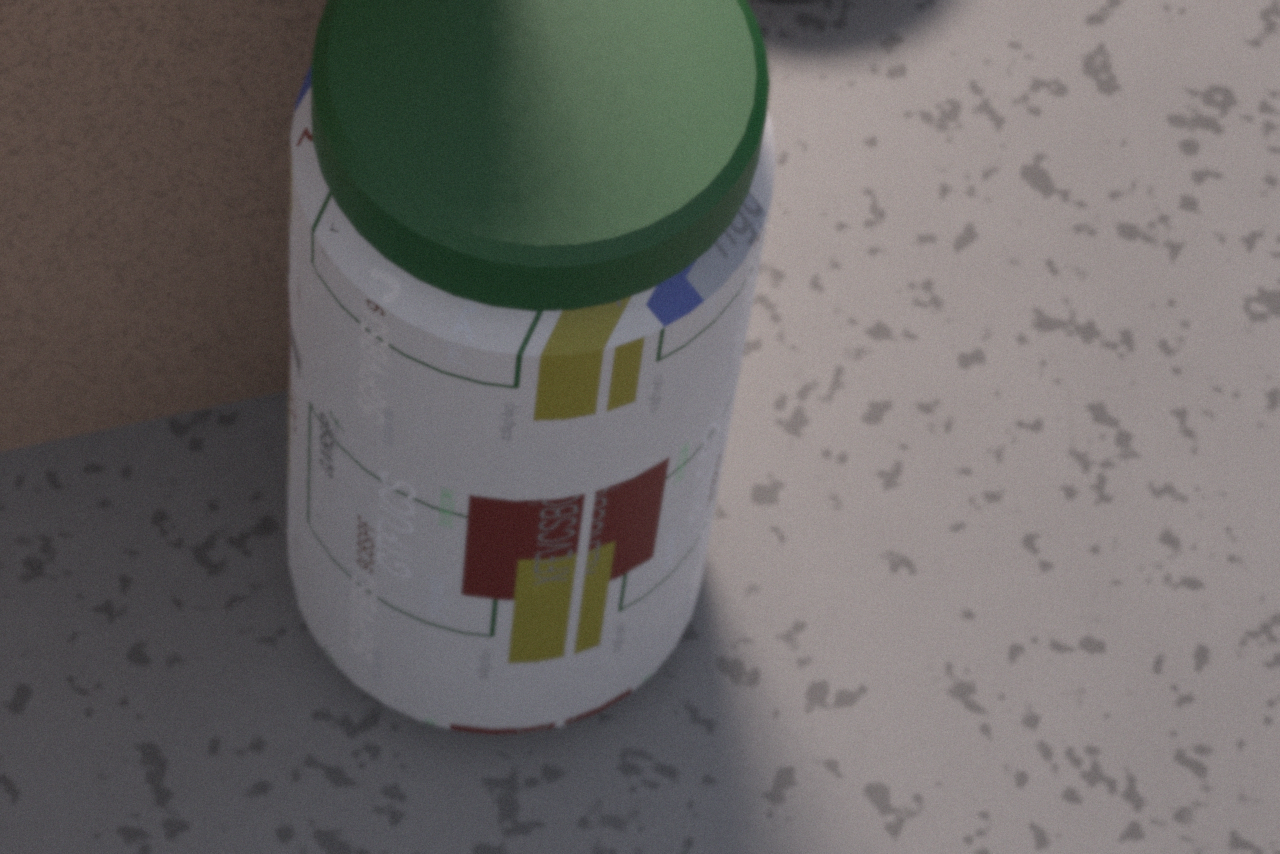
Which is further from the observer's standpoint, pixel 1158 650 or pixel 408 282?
pixel 1158 650

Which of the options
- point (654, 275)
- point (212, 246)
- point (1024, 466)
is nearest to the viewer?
point (654, 275)

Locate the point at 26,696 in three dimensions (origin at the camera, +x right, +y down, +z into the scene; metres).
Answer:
(-0.095, 0.042, 0.677)

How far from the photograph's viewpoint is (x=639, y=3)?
579 mm

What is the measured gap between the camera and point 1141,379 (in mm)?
721

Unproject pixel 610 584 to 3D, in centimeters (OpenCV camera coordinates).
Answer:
(-0.4, 2.3, 63.8)

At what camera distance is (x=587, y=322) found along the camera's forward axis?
0.574 metres

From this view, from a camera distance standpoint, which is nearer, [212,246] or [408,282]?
[408,282]

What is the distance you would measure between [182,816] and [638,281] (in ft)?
0.477

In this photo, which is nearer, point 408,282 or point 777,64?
point 408,282

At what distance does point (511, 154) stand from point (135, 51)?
0.244 ft

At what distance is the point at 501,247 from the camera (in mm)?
559

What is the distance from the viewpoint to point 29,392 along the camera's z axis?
26.98 inches

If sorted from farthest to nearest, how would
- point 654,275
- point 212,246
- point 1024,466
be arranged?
point 1024,466 → point 212,246 → point 654,275

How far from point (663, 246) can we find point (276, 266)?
0.124m

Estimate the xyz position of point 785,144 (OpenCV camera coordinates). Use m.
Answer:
(0.025, -0.048, 0.739)

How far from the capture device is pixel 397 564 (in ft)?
2.079

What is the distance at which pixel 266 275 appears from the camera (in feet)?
2.216

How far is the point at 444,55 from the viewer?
1.878 feet

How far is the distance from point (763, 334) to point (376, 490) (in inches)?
4.67

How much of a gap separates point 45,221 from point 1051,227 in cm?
18.1

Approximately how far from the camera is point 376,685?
0.671 metres
